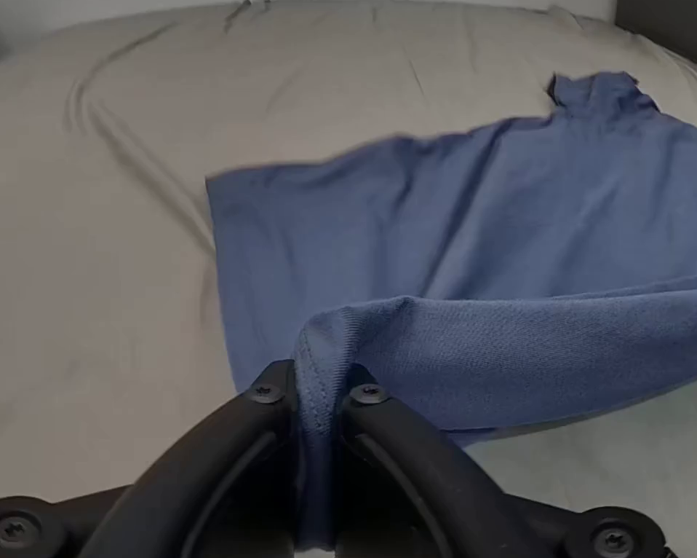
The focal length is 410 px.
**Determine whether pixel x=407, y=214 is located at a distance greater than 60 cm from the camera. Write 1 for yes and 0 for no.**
0

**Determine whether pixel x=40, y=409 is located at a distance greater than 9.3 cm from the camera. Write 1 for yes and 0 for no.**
1

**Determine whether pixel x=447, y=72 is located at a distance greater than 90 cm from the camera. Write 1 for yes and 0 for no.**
0

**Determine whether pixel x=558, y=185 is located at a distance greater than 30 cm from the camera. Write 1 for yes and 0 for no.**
1

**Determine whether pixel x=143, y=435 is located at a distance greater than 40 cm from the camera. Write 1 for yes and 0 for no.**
0

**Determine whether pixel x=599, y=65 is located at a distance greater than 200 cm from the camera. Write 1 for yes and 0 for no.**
0

